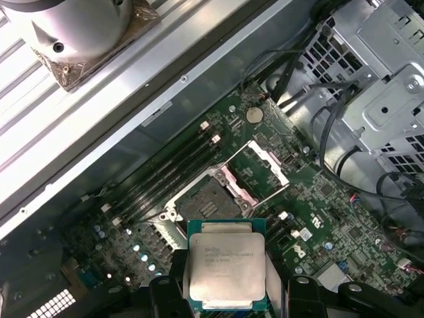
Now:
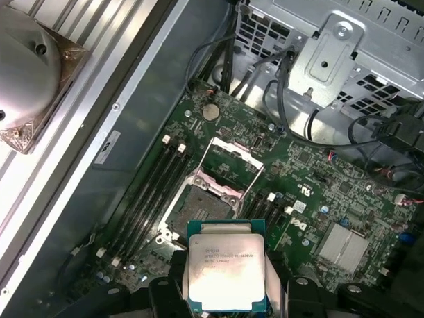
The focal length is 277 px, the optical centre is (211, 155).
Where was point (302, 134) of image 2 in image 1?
[332, 167]
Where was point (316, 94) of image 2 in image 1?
[365, 135]
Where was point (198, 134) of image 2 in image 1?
[234, 131]
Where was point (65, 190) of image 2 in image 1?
[110, 139]
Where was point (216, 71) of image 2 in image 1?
[272, 78]
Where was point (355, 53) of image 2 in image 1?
[418, 110]
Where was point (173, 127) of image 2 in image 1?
[213, 116]
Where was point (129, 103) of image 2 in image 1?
[196, 79]
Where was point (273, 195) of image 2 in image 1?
[286, 214]
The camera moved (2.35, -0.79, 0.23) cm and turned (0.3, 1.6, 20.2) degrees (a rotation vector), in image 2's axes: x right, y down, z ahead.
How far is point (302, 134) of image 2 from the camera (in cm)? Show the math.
Match in image 1: (332, 167)
Lens distortion: small
Corrected for the turn = (332, 167) rotated by (-0.3, -1.6, -20.2) degrees = (320, 128)
Disparity in x = 320 - 302 = 18 px
Pixels from centre = 320 - 211 = 109 px
Depth = (focal length × move right - pixels from centre × move ahead) / disparity = (277 × 2.35 - 109 × 0.23) / 18 = (650.95 - 25.07) / 18 = 625.88 / 18 = 34.8 cm
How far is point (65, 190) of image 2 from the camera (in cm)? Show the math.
Match in image 1: (110, 139)
Lens distortion: small
Corrected for the turn = (110, 139) rotated by (-0.3, -1.6, -20.2) degrees = (102, 178)
Disparity in x = 102 - 65 = 37 px
Pixels from centre = 102 - 211 = -109 px
Depth = (focal length × move right - pixels from centre × move ahead) / disparity = (277 × 2.35 - (-109) × 0.23) / 37 = (650.95 - (-25.07)) / 37 = 676.02 / 37 = 18.3 cm
